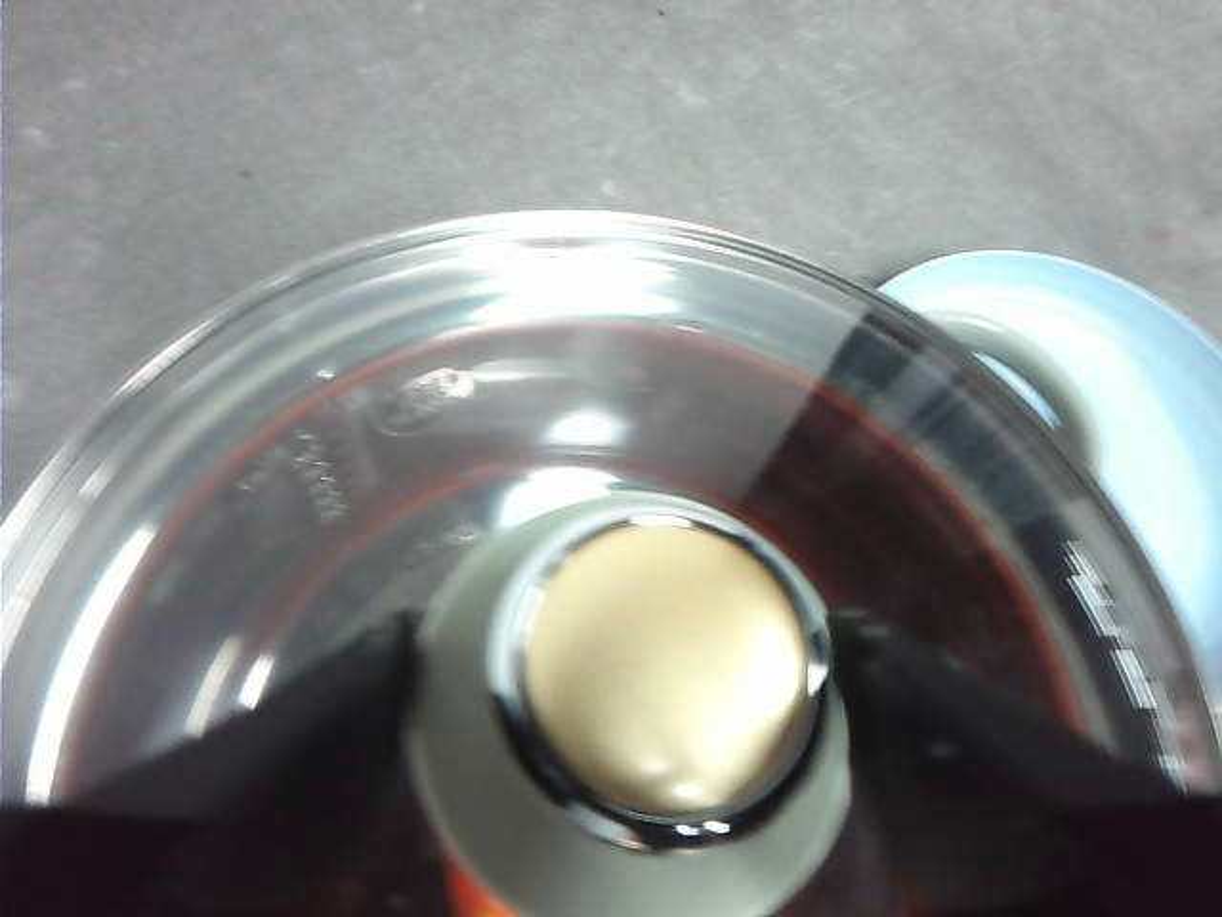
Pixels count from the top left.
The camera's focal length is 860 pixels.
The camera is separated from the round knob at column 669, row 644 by 11.3 cm.
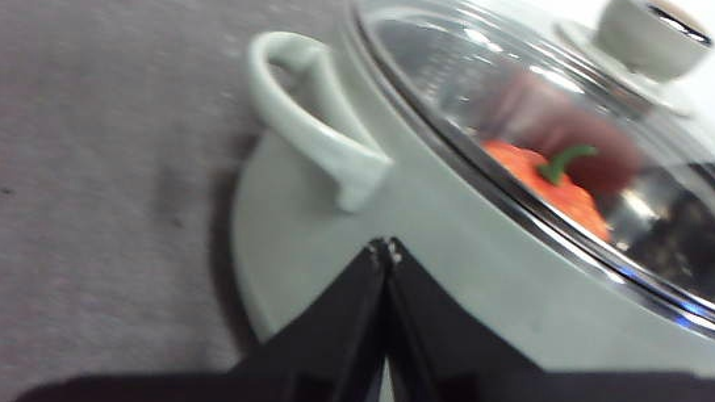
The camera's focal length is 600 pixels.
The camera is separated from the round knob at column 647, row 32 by 23.5 cm.
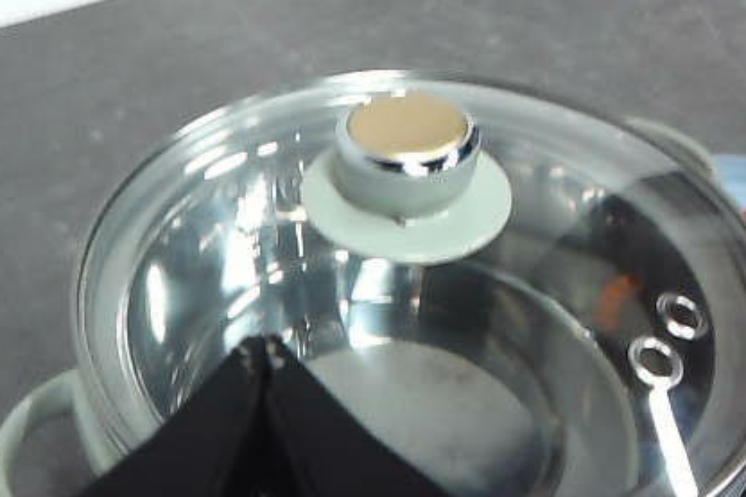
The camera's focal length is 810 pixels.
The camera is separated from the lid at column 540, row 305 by 35.7 cm.
